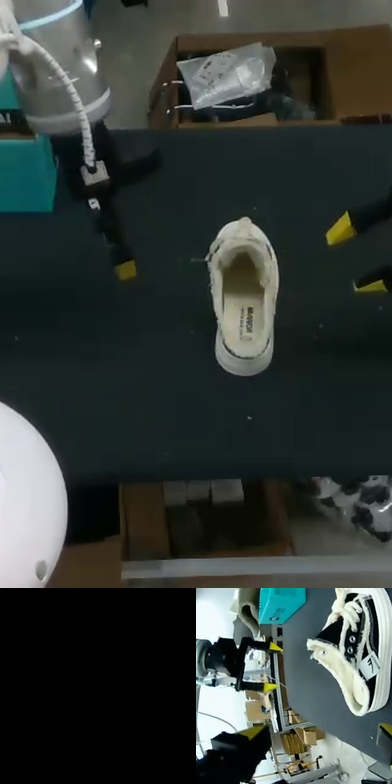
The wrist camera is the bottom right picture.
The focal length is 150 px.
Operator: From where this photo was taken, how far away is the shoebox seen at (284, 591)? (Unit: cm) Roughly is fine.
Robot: 48 centimeters.
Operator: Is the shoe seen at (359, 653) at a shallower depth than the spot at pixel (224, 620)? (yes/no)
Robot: Yes.
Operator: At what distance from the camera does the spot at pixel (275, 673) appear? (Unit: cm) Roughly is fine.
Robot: 150 centimeters.
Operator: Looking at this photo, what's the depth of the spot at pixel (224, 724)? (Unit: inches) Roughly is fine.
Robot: 123 inches.
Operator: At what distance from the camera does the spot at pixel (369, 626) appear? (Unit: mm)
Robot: 200 millimeters.
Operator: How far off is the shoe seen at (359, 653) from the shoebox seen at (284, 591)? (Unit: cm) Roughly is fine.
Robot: 42 centimeters.
